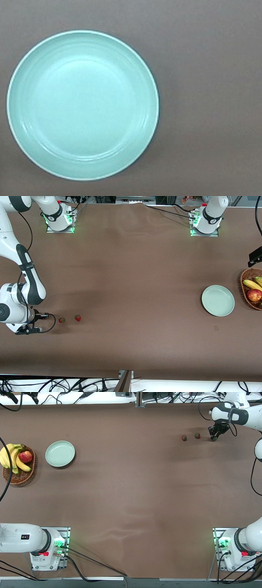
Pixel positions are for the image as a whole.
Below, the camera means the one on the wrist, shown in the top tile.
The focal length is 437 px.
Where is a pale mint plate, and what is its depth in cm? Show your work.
Pixel: (83, 104)
Endpoints: (7, 106), (159, 106)
Span in the image = 159 - 7 = 152 px
Physical span ~ 19.9 cm
Depth = focal length * physical span / span in the image = 437 * 19.9 / 152 = 57.2 cm
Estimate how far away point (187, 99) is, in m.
0.596
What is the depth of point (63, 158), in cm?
59.1
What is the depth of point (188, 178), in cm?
60.9
